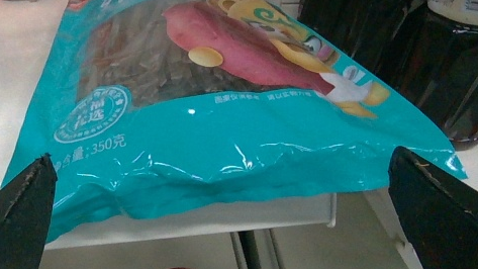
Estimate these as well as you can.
Input: How far away does the teal snack bag at (224,93) sit from the point where this was shot?
Output: Roughly 205 millimeters
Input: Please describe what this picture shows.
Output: A shiny teal packet with cartoon artwork and a see-through section lies on a pale surface, with dark gripper fingers at both sides and dark containers at the upper right.
Input: lateral delta fingertips to the teal snack bag at (224,93)
Output: 13 millimeters right
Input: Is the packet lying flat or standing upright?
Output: Lying flat
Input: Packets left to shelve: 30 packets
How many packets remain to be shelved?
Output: There are 30 packets left to shelve.
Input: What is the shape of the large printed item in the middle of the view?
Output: It is broad, flat and roughly rectangular, with a slightly wavy front edge.
